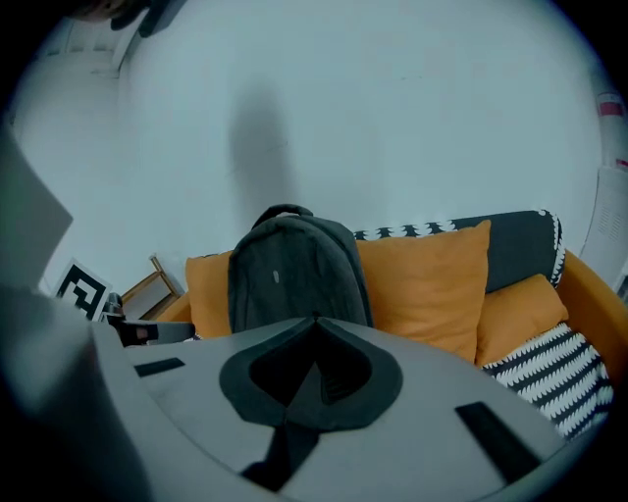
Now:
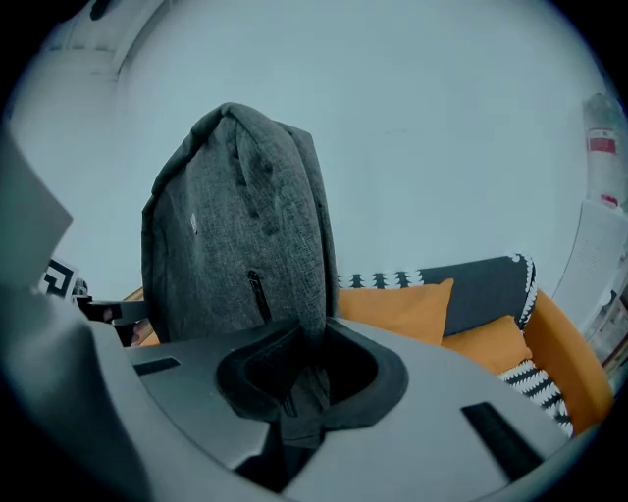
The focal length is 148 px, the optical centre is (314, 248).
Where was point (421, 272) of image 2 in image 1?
[453, 221]
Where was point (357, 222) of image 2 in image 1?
[382, 165]
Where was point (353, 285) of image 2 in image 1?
[381, 236]
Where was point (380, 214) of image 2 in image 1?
[406, 155]
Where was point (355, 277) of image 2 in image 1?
[382, 230]
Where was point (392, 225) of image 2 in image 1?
[420, 168]
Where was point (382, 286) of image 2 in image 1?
[413, 235]
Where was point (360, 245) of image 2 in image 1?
[387, 192]
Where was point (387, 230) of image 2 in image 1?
[414, 174]
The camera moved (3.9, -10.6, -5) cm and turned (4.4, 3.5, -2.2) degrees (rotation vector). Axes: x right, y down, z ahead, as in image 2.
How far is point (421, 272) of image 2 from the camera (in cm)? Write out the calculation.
Match in image 1: (453, 221)
Lens distortion: too large to triangulate
Depth by eye ≈ 39.6 cm
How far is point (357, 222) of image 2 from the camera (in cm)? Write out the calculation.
Match in image 1: (382, 165)
Lens distortion: too large to triangulate
Depth by eye ≈ 41.0 cm
